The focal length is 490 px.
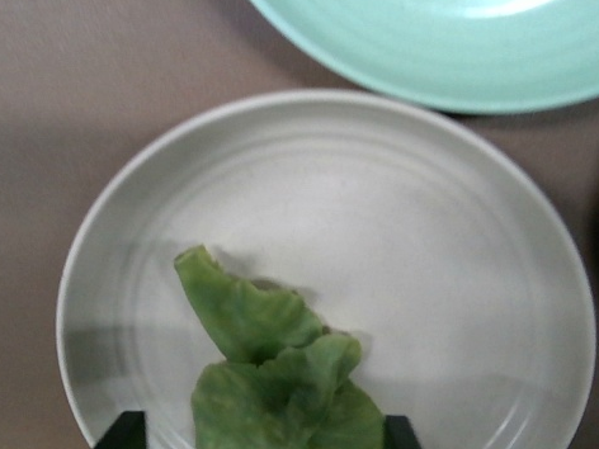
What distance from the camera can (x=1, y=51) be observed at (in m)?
0.18

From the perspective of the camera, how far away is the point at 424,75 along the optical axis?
0.16m

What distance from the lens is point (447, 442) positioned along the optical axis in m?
0.20

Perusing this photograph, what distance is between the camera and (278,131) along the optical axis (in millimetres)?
169

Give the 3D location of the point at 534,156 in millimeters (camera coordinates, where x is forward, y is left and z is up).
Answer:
(179, -85, 24)

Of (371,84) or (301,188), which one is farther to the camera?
(301,188)

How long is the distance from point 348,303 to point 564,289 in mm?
76

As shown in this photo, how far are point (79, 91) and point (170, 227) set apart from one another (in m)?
0.06

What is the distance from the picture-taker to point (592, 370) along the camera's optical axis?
16.6 cm

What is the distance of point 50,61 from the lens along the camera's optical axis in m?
0.18

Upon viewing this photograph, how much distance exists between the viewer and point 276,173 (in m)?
0.18

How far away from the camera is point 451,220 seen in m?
0.18

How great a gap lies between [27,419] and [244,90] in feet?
0.59

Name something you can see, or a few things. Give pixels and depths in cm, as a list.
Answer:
- wrinkly green lettuce (281, 433): 18.1 cm
- pale beige plate (432, 242): 18.2 cm

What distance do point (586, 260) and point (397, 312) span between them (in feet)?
0.24

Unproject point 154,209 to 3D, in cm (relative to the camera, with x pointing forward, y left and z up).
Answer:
(18.0, 5.3, 0.5)

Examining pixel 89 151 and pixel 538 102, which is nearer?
pixel 538 102
